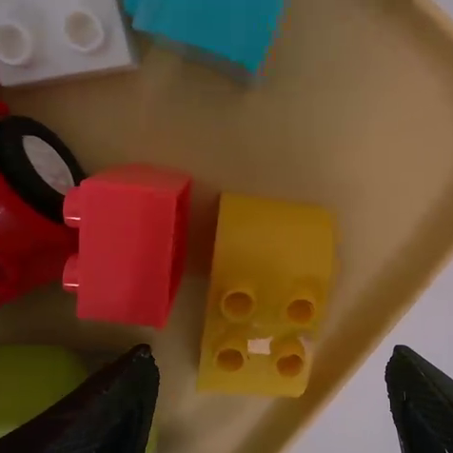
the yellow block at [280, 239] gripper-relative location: right by 0.2 centimeters; up by 2.9 centimeters; forward by 1.6 centimeters
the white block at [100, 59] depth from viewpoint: 8.9 centimeters
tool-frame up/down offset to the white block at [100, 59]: up by 7.1 centimeters
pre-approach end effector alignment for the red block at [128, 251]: left by 3.1 centimeters; up by 3.4 centimeters
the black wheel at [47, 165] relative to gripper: left by 5.2 centimeters; up by 4.9 centimeters; forward by 1.4 centimeters
